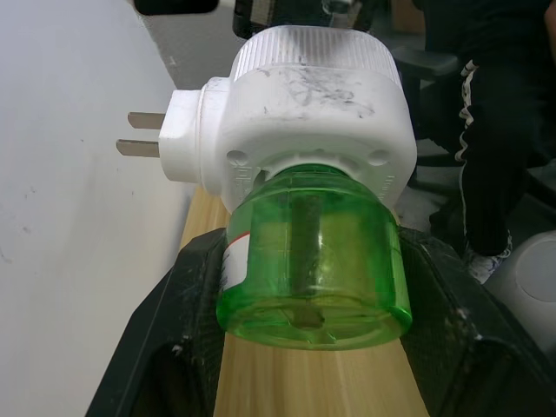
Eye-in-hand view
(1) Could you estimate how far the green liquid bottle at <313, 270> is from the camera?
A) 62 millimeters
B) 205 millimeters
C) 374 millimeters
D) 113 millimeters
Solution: A
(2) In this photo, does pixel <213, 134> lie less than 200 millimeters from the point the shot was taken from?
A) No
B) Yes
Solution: B
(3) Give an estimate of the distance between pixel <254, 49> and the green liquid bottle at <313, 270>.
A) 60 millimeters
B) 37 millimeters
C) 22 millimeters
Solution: A
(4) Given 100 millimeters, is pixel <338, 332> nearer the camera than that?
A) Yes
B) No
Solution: A
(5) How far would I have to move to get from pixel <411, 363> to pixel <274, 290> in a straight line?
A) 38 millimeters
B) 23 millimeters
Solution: A
